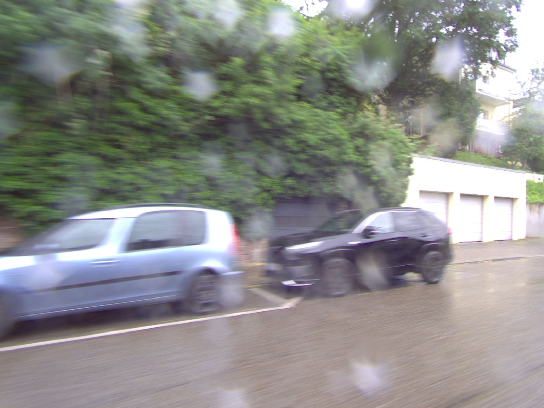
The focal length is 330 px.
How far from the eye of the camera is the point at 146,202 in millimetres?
8827

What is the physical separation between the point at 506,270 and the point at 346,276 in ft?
19.6

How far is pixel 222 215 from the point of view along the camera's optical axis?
9587 mm

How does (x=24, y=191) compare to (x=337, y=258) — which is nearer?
(x=337, y=258)

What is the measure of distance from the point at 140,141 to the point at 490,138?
36.0m

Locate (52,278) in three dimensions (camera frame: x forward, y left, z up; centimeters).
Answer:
(425, 269, -88)

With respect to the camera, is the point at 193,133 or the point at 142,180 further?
the point at 193,133

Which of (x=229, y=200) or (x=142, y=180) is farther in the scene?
(x=229, y=200)

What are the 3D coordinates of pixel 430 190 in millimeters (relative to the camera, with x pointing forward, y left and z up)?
(14399, -6974, 579)

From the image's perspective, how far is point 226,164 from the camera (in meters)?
9.83

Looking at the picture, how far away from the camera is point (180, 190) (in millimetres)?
9025

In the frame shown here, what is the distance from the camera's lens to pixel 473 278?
7.98 m

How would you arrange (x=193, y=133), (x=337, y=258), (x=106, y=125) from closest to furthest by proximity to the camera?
(x=337, y=258) → (x=106, y=125) → (x=193, y=133)

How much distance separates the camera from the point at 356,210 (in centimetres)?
1255

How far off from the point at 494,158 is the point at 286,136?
27340 millimetres

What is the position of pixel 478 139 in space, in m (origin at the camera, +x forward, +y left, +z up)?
(32.26, -20.49, 6.10)

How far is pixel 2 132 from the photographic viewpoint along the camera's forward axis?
723 centimetres

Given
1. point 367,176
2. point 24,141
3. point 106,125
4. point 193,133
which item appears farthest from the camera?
point 367,176

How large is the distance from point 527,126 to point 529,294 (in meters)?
24.2

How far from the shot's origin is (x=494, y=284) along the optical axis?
24.0ft

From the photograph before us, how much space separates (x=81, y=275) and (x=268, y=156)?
649 centimetres

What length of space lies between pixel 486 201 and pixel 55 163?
1818cm

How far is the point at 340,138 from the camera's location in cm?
1083
